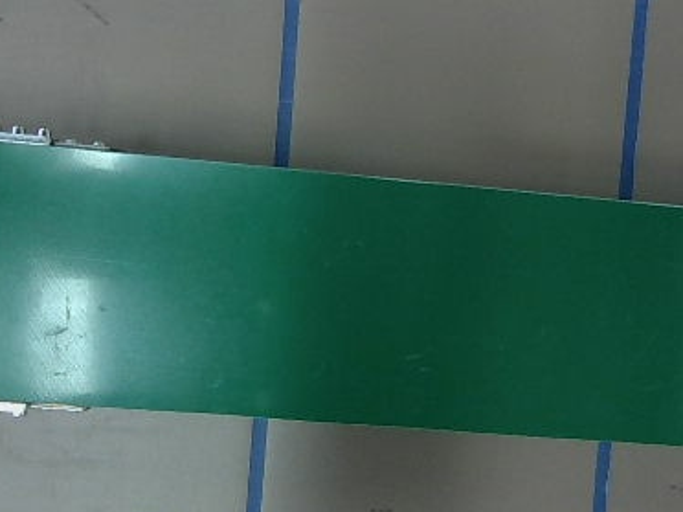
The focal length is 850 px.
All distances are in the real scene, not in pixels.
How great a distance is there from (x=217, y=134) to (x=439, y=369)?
216 millimetres

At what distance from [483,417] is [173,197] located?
22.7 cm

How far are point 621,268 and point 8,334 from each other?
1.199 ft

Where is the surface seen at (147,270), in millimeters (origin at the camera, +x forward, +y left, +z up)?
(501, 113, -8)

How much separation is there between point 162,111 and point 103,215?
0.340 feet

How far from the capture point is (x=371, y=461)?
0.59 meters

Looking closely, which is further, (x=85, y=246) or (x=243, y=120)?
(x=243, y=120)

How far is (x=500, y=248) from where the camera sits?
51.0 centimetres

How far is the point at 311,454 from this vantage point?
22.97 inches

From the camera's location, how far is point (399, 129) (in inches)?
22.78

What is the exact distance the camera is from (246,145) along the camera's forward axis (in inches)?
22.58

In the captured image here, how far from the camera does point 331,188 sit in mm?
504

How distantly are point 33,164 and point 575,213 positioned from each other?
1.054ft

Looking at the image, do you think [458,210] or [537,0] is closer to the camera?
[458,210]

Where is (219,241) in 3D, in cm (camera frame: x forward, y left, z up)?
(50.3, 7.2, 0.9)

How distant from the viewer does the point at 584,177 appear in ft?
1.93

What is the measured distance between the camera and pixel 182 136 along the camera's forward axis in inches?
22.48

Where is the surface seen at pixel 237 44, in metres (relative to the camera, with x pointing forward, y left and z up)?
(0.570, 0.070, 0.142)

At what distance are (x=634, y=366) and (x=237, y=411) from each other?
242mm

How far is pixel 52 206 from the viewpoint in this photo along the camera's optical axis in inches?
19.59
